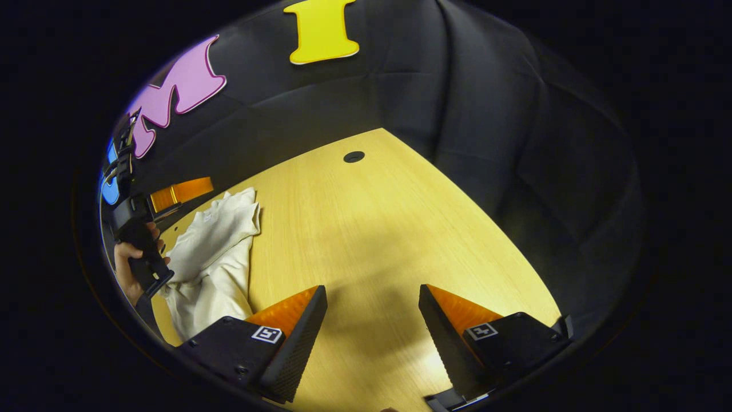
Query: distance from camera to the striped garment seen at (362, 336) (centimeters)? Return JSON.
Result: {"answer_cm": null}
Query: Depth to the surface at (282, 169), please. Use centimeters. Return JSON.
Result: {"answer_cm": 48.8}
Query: Taking 58 cm as the threshold, is the pale wooden table seen at (372, 229) beyond it from the camera? Return JSON.
Result: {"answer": false}
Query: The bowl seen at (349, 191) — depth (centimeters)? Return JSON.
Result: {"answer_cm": null}
Query: Please identify which of the surface at (353, 220) and the surface at (350, 159) is nearest the camera. Return JSON.
Result: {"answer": "surface at (353, 220)"}
